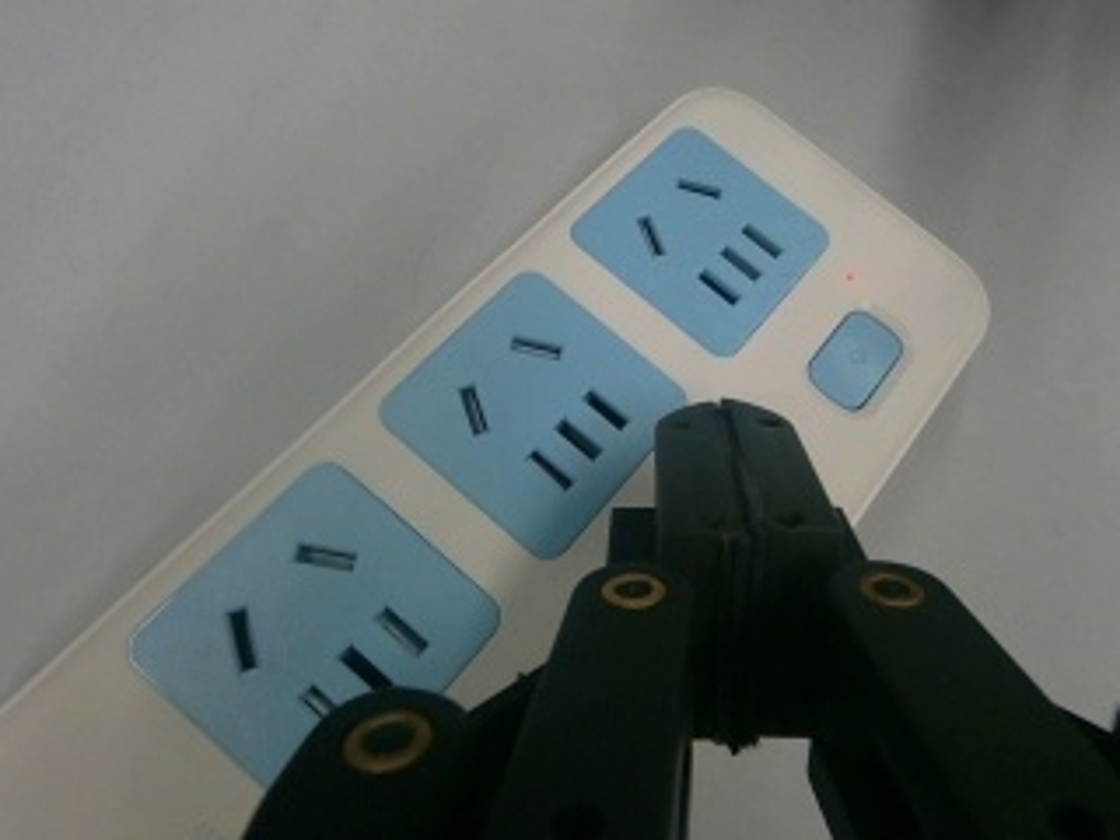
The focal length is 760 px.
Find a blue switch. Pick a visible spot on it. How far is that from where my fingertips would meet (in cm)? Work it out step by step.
Where the fingertips would meet: at (712, 470), depth ≈ 11.4 cm
Blue switch: at (855, 358), depth ≈ 12.5 cm
Ahead = object depth − fingertip depth = 12.5 − 11.4 = 1.1 cm
Right of the fingertips ≈ 2.5 cm
Down from the fingertips ≈ -1.8 cm
Straight-line distance = √(ahead² + right² + down²) = √(1.1² + 2.5² + (-1.8)²) = 3.3 cm
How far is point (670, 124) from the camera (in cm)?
13.5
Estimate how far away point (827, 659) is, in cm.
6.8
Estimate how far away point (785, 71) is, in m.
0.183
